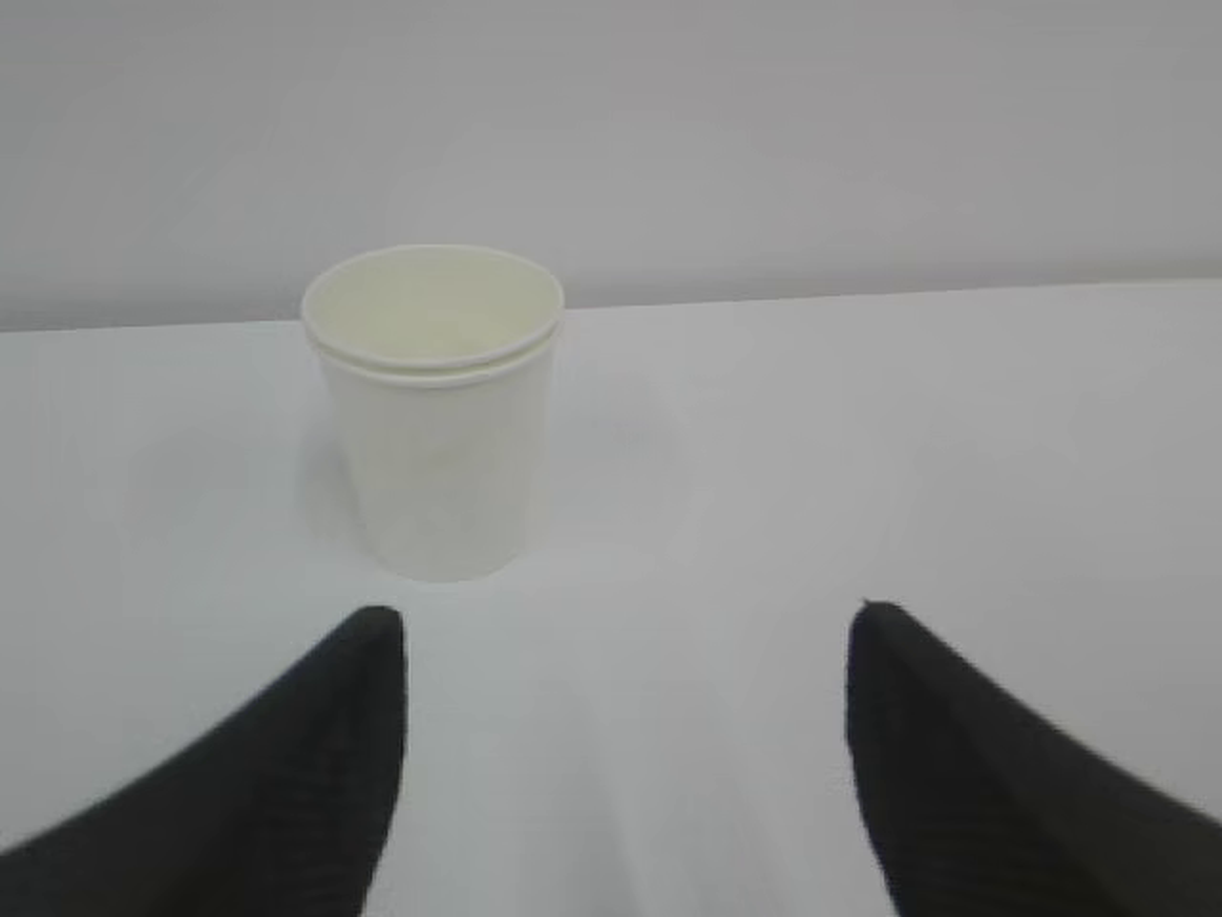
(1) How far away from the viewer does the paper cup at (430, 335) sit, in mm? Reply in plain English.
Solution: The paper cup at (430, 335) sits 306mm from the camera.
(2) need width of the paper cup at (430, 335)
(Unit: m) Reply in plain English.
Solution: Measured across, the paper cup at (430, 335) comes to 0.059m.
